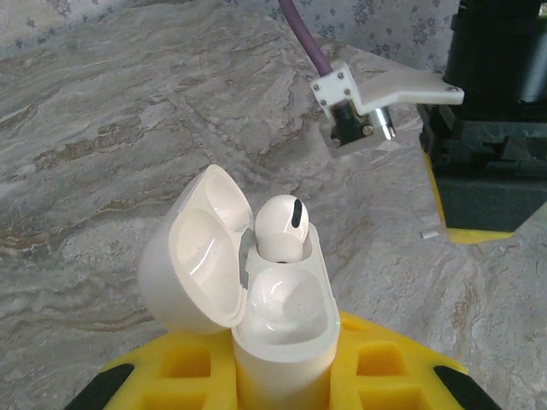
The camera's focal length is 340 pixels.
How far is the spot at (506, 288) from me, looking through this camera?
Approx. 31 cm
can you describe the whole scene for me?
a yellow gripper at the bottom holds an open white earbud case, with one earbud in place and the other slot empty. behind it is a grey marbled surface, with a black device and a white bracket with a purple cable at the upper right. along the top there's a pale background with a floral pattern.
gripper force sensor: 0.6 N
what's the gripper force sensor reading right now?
it's reading 0.6 N.
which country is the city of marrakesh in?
morocco
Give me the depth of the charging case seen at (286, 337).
Approx. 6 cm
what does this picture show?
a yellow gripper is holding an open white earbud case with one earbud in it, above a marbled grey surface.
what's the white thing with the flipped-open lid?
it's an earbud charging case.
